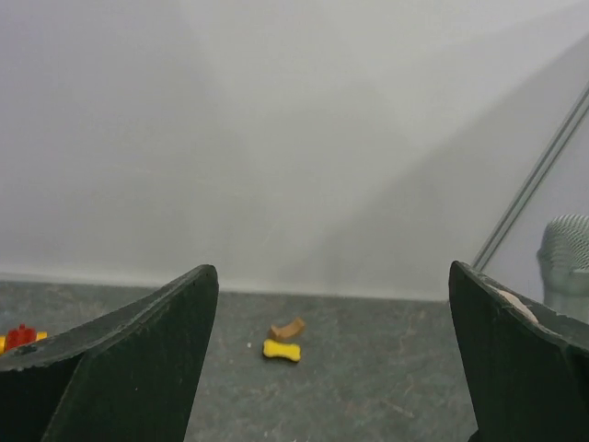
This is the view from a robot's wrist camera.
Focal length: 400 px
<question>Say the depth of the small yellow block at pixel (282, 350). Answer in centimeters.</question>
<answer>About 76.0 cm.</answer>
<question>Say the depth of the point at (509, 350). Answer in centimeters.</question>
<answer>About 9.1 cm.</answer>
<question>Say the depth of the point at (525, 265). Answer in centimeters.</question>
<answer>About 96.1 cm.</answer>
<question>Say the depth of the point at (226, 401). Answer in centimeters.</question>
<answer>About 65.7 cm.</answer>
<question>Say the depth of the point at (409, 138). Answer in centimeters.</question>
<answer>About 83.3 cm.</answer>
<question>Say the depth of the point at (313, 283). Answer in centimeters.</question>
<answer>About 97.3 cm.</answer>
